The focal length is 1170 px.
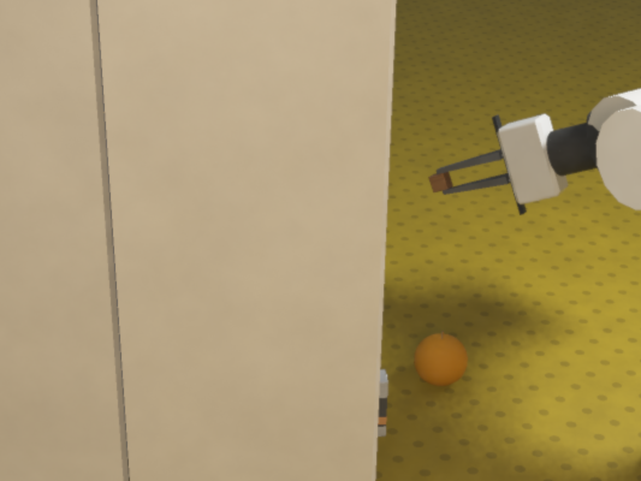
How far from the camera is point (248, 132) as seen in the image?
795mm

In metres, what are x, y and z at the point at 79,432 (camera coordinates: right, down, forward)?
(-0.178, 0.143, 0.889)

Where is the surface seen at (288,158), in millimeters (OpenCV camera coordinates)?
(-22, -56, 804)

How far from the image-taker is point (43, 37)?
29.79 inches

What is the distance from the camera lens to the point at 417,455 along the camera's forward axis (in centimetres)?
134.3

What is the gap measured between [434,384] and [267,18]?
78.6cm

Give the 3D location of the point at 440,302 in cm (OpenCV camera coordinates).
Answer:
(17.1, 8.8, 166.7)

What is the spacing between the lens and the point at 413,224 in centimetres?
190.1

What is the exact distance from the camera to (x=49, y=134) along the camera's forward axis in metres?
0.786

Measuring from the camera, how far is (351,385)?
887 mm

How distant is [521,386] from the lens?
4.830 ft

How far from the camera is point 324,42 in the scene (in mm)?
769

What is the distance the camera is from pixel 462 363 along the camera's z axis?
1447mm
